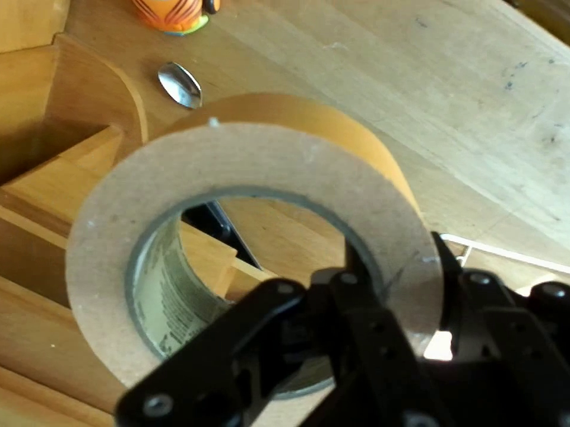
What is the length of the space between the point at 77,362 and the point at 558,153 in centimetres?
56.1

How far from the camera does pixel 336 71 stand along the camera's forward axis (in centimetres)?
52.9

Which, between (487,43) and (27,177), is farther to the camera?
(487,43)

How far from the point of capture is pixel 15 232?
388 millimetres

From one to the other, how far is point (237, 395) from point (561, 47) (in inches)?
21.80

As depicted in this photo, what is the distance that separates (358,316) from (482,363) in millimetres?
29

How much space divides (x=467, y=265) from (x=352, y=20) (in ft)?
1.24

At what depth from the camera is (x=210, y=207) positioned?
2.017ft

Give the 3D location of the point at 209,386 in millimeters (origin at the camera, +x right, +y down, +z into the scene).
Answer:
(-15, 34, 87)

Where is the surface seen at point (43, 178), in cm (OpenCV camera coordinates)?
(-22.4, -3.3, 41.9)

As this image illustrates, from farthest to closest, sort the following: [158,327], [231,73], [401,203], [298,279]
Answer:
[298,279], [231,73], [158,327], [401,203]

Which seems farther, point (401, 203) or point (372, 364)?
point (401, 203)

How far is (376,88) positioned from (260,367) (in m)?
0.47

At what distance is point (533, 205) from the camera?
1.868ft

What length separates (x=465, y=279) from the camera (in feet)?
0.42

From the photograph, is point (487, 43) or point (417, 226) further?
point (487, 43)

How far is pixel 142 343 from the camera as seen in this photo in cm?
14.4

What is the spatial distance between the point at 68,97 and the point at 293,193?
0.56 metres

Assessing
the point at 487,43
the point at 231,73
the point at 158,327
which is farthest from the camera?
the point at 231,73

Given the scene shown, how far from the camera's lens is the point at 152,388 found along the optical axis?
86 mm

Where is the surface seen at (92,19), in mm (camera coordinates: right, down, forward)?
(-233, -236, 547)

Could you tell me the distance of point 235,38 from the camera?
1.745ft

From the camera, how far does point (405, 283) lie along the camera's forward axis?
0.13m
